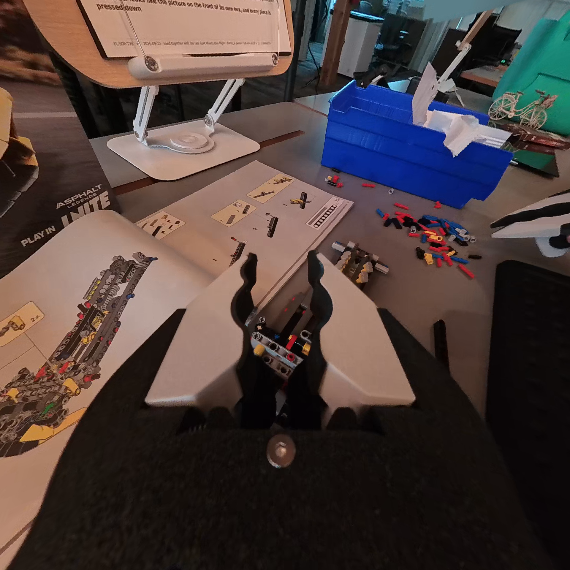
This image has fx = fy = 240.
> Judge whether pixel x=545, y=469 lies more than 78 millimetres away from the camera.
Yep.
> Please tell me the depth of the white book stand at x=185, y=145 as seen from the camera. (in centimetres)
That's 41.3 centimetres.
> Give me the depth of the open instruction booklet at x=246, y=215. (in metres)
The camera is 0.326 metres from the open instruction booklet at x=246, y=215.
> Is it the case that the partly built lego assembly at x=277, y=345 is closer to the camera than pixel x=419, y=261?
Yep.
